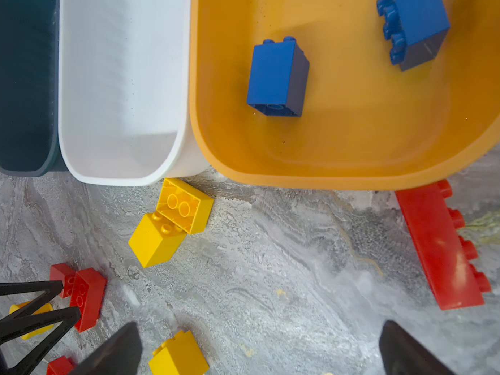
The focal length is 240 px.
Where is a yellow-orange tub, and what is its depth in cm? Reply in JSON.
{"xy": [389, 128], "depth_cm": 16.2}
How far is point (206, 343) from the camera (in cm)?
23.9
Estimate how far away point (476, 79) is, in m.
0.124
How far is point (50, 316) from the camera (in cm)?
23.4
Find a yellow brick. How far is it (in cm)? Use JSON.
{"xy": [156, 240], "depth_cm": 22.4}
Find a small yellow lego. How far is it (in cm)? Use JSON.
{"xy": [177, 362], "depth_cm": 21.9}
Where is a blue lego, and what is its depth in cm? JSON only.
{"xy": [279, 62], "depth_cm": 16.3}
